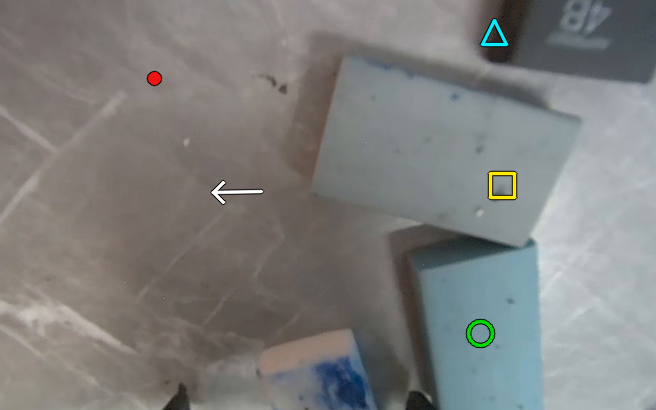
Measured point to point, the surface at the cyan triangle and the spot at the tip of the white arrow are 6 centimeters apart.
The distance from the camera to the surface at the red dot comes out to 7 centimeters.
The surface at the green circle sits 8 centimeters from the camera.
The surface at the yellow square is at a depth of 7 centimeters.
